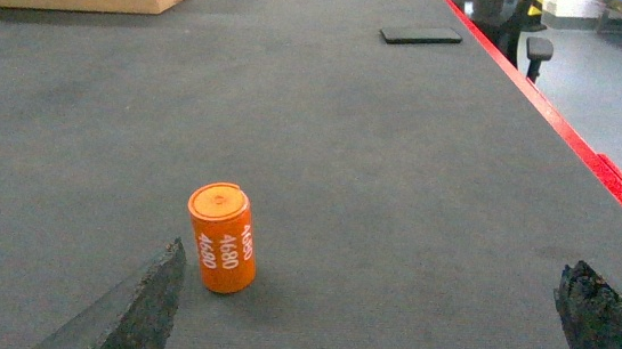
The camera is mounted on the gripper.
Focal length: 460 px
The orange cap near (220,237): how long, in meters? Format: JSON
Answer:
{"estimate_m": 0.092}
open gripper how much for the orange cap near (220,237), in meters? Format: JSON
Answer:
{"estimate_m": 0.041}
How far into the scene is the orange cap near (220,237), counting from the camera, in meters? Format: JSON
Answer:
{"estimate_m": 0.341}
